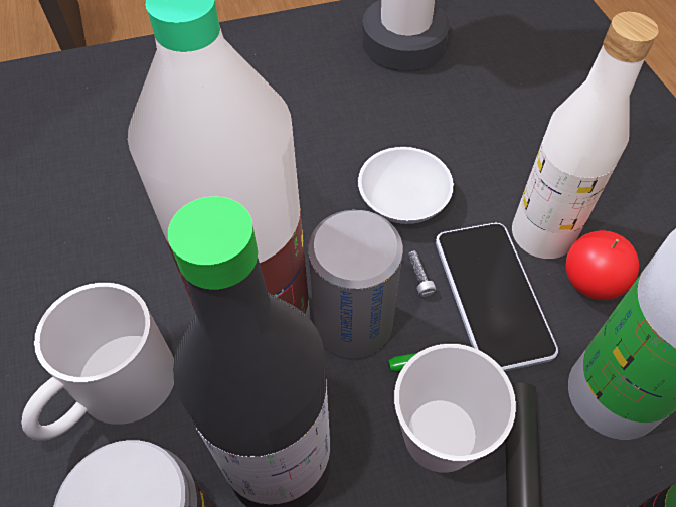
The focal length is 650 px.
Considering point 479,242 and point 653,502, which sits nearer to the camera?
point 653,502

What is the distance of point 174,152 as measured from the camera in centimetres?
32.7

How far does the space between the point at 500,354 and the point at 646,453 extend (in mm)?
132

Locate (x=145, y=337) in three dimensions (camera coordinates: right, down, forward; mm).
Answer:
(-132, 58, 453)

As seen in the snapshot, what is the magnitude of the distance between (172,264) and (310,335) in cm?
29.5

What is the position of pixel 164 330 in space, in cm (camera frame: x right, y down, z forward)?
(-14.4, 6.4, 55.0)

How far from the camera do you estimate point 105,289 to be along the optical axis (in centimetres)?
47.9

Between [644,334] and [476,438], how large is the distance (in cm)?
15.8

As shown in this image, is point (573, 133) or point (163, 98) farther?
point (573, 133)

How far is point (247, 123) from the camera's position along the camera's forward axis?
0.328 m

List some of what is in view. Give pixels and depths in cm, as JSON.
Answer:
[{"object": "bowl", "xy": [405, 185], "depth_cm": 62.8}, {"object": "bottle", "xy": [248, 363], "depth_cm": 28.8}, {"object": "mug", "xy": [97, 347], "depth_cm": 53.4}]

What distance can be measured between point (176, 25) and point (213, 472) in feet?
1.078

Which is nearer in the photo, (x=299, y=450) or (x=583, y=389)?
(x=299, y=450)

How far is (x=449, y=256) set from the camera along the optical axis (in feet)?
1.896

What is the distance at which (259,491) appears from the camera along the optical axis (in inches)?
15.96

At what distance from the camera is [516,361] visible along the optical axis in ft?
1.709

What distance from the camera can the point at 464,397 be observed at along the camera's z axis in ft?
1.620

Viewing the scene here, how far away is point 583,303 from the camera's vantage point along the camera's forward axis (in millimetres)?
559
